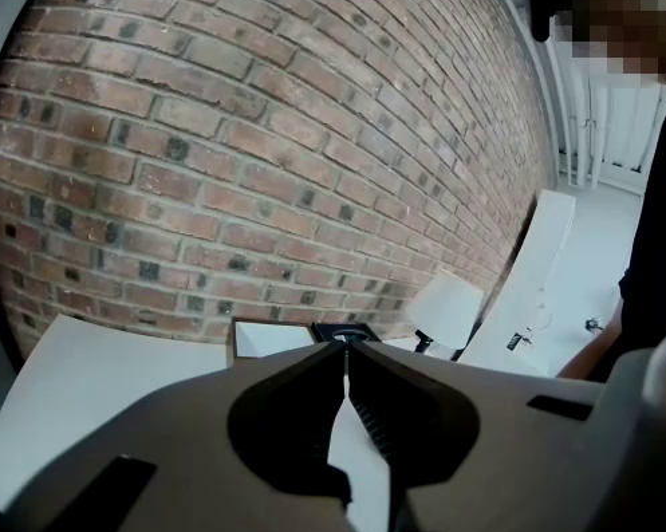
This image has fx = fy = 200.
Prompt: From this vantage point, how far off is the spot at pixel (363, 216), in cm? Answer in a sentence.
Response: The spot at pixel (363, 216) lies at roughly 49.3 cm from the camera.

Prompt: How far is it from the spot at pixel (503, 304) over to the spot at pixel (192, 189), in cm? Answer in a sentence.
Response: The estimated distance from the spot at pixel (192, 189) to the spot at pixel (503, 304) is 179.1 cm.

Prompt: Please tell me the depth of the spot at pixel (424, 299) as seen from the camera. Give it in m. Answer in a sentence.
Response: Measured from the camera, the spot at pixel (424, 299) is 0.558 m away.

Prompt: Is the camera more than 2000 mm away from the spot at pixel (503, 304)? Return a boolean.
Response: false

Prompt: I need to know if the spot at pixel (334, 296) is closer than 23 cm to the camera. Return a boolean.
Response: false

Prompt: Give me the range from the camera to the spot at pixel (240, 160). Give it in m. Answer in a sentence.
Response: From where the picture was taken, the spot at pixel (240, 160) is about 0.320 m away.

